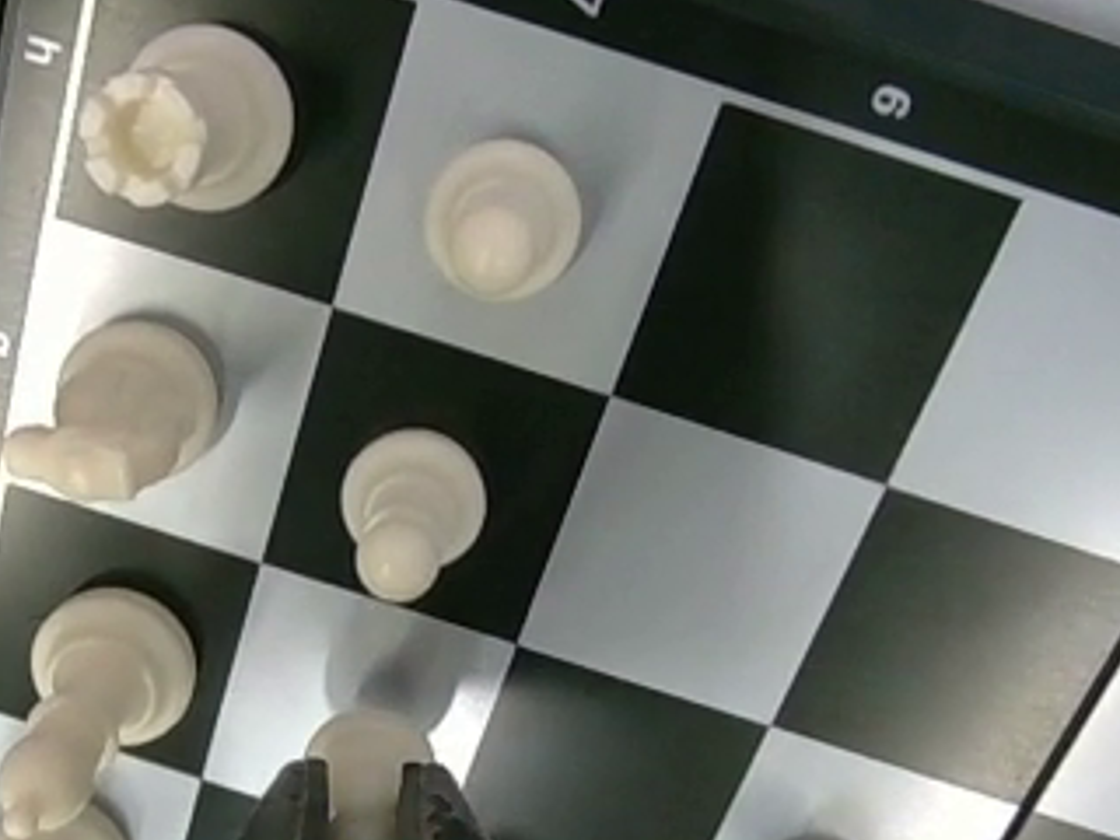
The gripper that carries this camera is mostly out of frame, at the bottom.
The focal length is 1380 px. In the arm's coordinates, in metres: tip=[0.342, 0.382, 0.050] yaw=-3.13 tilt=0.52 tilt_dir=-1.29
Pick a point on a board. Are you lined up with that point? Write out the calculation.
Board: pixel (782, 306)
Spot straight below the gripper: (359, 800)
Offset right in the image ≈ 0.043 m
Offset up in the image ≈ 0.052 m
Image right, in the arm's axes = (cos(yaw), sin(yaw)) = (cos(-3.13), sin(-3.13)) = (-1.000, -0.012)
Image up, in the arm's axes = (-sin(yaw), cos(yaw)) = (0.012, -1.000)
Move = offset right × image right + offset up × image up = 0.043 × (-1.000, -0.012) + 0.052 × (0.012, -1.000) = (-0.042, -0.053) m
Goal = tip + move = (0.342, 0.382) + (-0.042, -0.053) = (0.300, 0.329) m
Length of the move = √((-0.042)² + (-0.053)²) = 0.068 m
Lined up (within 0.02 m)? 0.068 ≥ 0.02, so no
